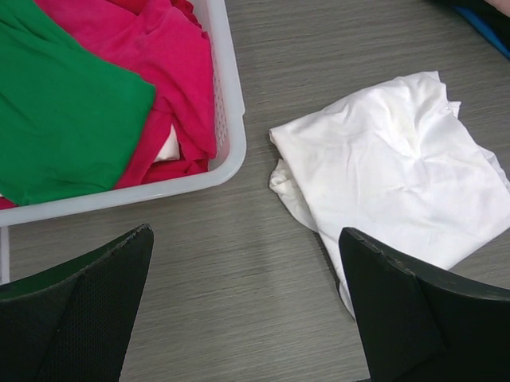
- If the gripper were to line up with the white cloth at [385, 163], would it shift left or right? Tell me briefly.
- Looks like right.
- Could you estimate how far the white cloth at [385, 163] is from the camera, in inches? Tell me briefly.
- Close to 13.5 inches.
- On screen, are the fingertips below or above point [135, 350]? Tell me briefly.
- The fingertips appear above point [135, 350] in the image.
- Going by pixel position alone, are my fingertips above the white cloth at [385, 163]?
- No.
